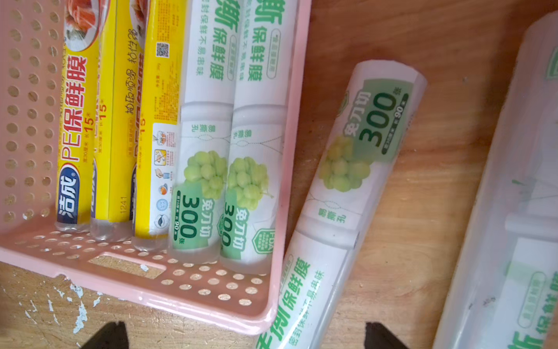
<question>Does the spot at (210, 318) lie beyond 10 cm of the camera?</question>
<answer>yep</answer>
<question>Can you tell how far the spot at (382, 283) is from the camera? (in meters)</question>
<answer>approximately 0.221 m</answer>
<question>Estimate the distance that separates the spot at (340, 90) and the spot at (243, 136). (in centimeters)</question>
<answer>approximately 9.3 cm</answer>
